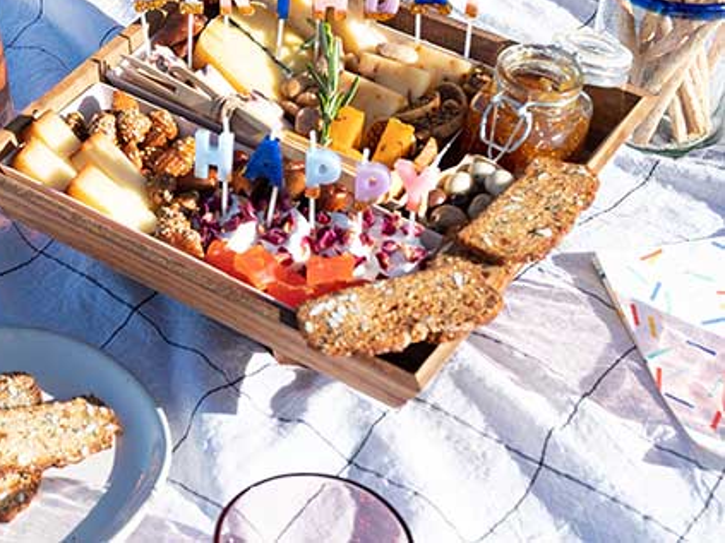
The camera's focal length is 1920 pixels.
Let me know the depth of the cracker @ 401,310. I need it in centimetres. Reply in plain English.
It's about 93.5 centimeters away.

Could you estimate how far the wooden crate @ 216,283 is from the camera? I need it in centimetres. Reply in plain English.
That's 95.9 centimeters.

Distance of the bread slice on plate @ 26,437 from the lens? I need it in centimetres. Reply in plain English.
93.6 centimeters, roughly.

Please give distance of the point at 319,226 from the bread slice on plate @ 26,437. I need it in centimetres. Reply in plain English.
They're about 19.0 centimeters apart.

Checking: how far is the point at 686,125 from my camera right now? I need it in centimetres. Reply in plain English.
119.9 centimeters, roughly.

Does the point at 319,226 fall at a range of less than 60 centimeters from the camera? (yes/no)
No

